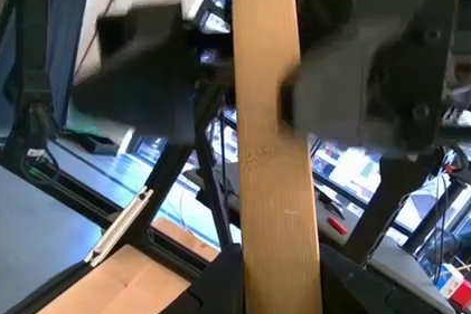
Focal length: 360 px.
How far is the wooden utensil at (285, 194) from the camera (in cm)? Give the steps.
Physical size ≈ 1.9 cm
Opposite edges: (239, 196), (313, 194)
Apparent size = √((313 - 239)² + (196 - 194)²) = 74 px
Distance from the camera = focal length × physical size / apparent size = 360 × 1.9 / 74 = 9.2 cm
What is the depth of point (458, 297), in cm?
216.0
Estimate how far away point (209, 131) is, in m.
0.584
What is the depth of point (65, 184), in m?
0.662
